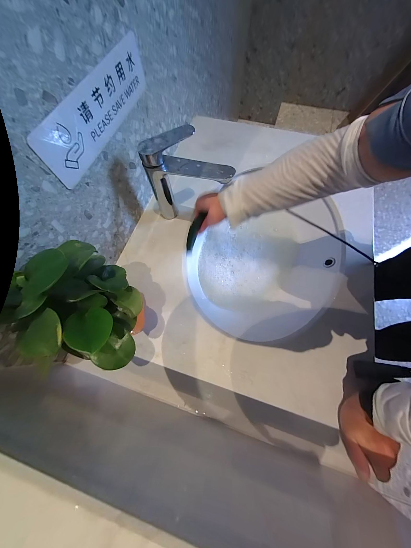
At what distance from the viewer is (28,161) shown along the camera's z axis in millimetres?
234

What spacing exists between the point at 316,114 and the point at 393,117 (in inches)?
66.53

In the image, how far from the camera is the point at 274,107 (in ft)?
4.415

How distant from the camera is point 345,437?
0.320 meters

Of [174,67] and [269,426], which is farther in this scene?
[174,67]

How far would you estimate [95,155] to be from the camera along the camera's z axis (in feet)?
1.057

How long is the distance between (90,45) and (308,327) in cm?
59.7

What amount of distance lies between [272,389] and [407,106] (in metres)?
0.430

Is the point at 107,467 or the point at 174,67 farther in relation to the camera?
the point at 174,67

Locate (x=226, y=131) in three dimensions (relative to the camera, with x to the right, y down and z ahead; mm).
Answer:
(70, -470, 619)

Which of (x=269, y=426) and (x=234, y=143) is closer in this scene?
(x=269, y=426)

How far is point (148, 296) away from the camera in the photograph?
0.432m

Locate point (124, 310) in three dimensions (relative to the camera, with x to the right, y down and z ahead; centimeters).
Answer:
(-11.5, 5.2, 26.6)

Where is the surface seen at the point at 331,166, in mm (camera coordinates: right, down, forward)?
(180, -154, 270)

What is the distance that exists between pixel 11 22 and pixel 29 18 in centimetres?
2.5

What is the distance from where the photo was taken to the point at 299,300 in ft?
1.562

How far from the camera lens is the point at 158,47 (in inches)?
15.69

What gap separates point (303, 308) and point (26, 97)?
0.577 m

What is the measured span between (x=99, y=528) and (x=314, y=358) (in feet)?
1.248

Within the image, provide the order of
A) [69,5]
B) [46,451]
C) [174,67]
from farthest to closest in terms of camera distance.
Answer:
[174,67] > [69,5] > [46,451]

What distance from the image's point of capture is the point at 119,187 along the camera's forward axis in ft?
1.323

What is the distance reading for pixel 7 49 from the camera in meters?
0.192

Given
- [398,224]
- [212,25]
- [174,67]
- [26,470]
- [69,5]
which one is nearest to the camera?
[26,470]
